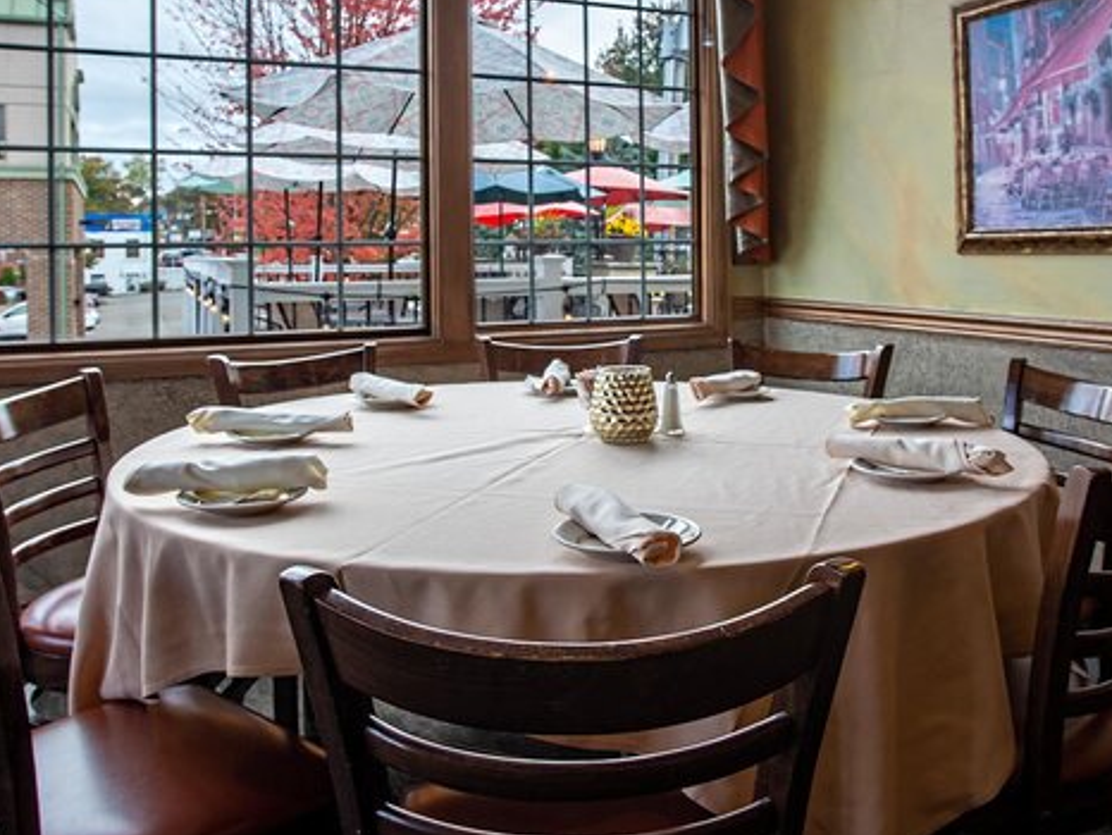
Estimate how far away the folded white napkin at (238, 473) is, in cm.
151.1
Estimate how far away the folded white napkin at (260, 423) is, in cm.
198.2
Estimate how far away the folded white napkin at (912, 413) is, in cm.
204.5
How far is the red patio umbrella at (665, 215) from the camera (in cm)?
423.8
